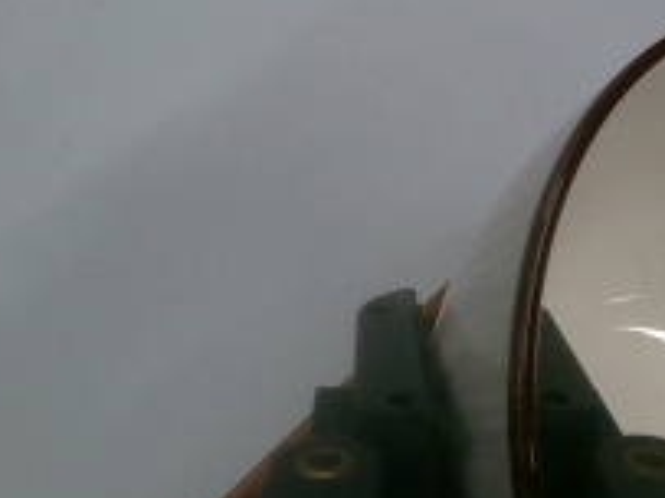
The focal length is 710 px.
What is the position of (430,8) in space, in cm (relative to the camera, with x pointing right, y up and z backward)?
(3.0, 7.1, -21.6)

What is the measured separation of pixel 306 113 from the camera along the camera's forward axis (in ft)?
0.613

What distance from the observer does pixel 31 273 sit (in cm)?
14.9

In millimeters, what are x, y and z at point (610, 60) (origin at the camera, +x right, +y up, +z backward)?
(90, 61, -230)

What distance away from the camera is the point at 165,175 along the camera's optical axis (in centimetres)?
16.8

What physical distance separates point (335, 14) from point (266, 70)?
30 millimetres

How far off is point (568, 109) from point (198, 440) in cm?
14.6

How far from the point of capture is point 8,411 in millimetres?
137

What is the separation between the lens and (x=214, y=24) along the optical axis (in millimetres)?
190

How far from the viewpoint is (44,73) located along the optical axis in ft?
0.557

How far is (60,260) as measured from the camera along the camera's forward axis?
0.499 feet

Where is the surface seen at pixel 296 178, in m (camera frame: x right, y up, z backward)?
(-0.009, 0.017, -0.177)

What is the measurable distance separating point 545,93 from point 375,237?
8.0cm

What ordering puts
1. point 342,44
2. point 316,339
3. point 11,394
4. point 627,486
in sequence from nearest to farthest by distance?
1. point 627,486
2. point 11,394
3. point 316,339
4. point 342,44

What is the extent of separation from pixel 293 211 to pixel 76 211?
1.89 inches

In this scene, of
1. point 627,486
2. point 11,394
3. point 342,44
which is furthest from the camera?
point 342,44

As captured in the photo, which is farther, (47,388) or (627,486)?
(47,388)

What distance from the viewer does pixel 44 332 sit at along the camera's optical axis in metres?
0.145

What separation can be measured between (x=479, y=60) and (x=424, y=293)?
0.263 feet

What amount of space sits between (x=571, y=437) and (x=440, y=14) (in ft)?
0.561

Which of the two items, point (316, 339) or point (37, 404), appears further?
point (316, 339)

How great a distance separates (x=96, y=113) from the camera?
0.555 ft

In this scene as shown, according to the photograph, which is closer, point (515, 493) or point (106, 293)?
point (515, 493)
